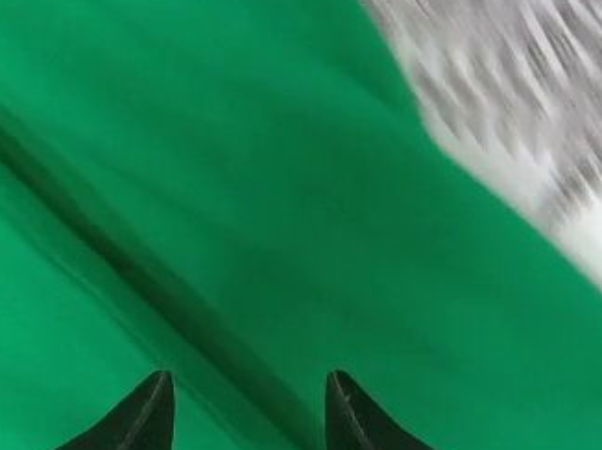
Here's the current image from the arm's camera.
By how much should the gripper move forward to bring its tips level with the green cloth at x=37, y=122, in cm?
About 4.8 centimeters.
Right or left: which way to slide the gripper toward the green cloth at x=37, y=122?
From what I can see, left.
